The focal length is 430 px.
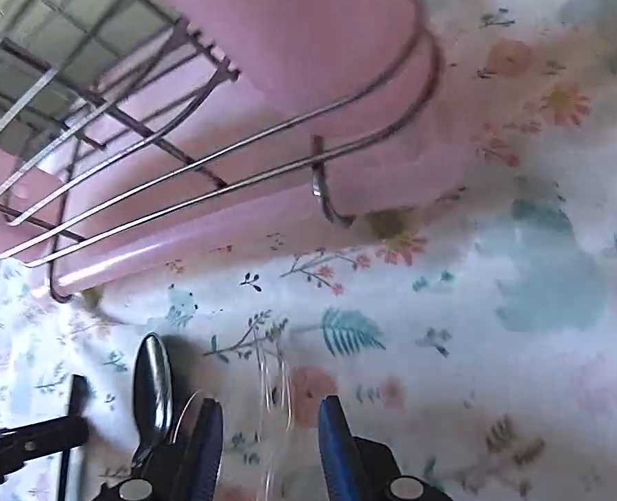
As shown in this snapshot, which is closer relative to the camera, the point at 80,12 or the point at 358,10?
the point at 358,10

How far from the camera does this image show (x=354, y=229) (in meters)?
0.167

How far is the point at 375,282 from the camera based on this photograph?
15.4cm

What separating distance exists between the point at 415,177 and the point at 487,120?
0.167 feet

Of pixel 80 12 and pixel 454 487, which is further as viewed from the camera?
pixel 80 12

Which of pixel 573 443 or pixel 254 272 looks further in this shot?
pixel 254 272

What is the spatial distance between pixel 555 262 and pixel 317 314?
0.089 m

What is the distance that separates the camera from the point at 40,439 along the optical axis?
17.3cm

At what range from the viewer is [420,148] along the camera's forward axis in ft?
0.422

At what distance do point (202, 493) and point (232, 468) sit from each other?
8.0 cm

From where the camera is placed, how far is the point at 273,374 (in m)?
0.159

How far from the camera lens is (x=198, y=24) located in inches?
3.80

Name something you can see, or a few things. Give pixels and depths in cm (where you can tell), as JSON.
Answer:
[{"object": "spoon", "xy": [155, 379], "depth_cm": 17.5}, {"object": "clear utensil", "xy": [268, 456]}, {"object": "cloth", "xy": [586, 318], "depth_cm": 11.0}, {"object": "chopstick", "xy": [75, 400], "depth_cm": 21.1}]

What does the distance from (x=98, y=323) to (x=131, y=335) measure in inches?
1.30

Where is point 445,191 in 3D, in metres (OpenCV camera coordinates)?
(0.045, -0.020, 0.134)

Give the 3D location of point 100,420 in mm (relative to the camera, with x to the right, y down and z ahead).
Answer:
(-111, 89, 195)

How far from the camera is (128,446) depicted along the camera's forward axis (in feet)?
0.589

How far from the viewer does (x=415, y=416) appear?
0.128m
